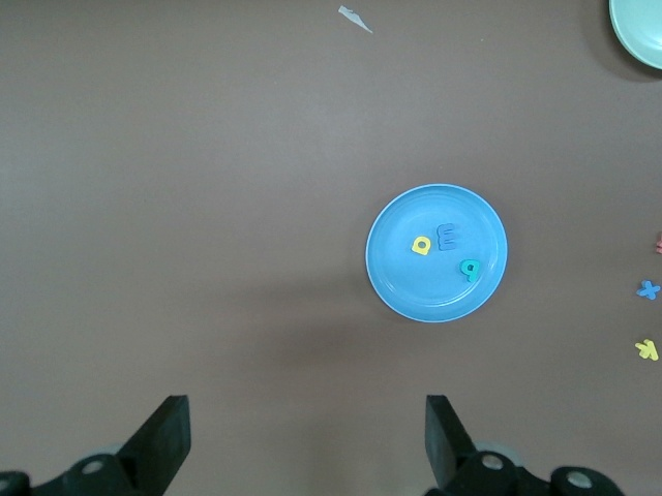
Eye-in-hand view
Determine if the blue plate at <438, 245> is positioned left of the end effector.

no

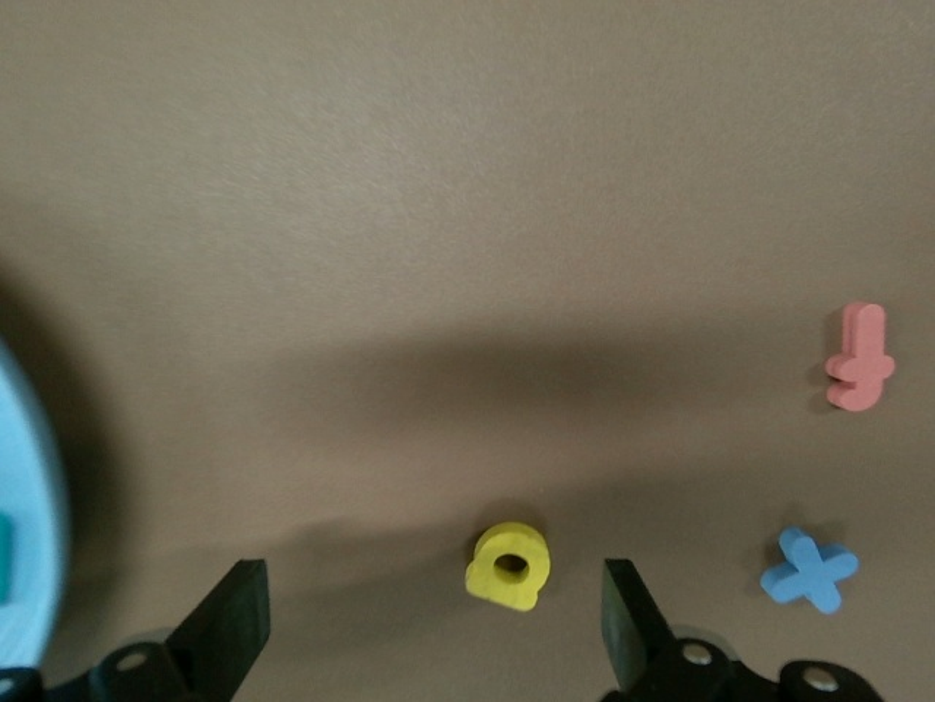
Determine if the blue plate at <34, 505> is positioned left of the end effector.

yes

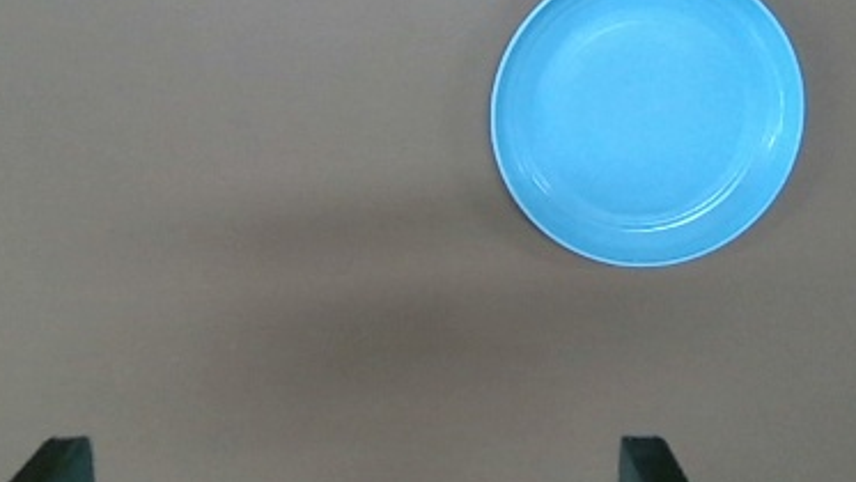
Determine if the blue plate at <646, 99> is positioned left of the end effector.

no

